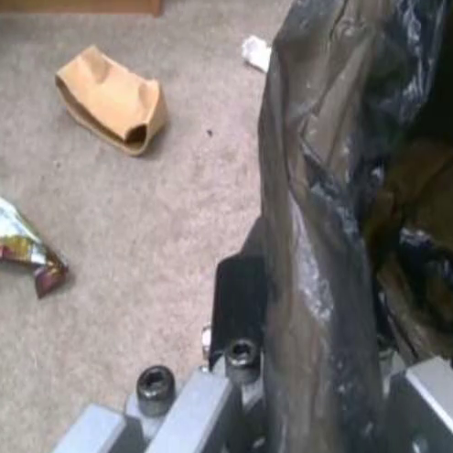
Q: how long the brown paper bag in real life
Roughly is fine. Write numbers in words.
A: Eighteen centimetres.
Q: For this image, determine the depth of the brown paper bag. Roughly is fine. Write numbers in words.
A: Sixty-nine centimetres.
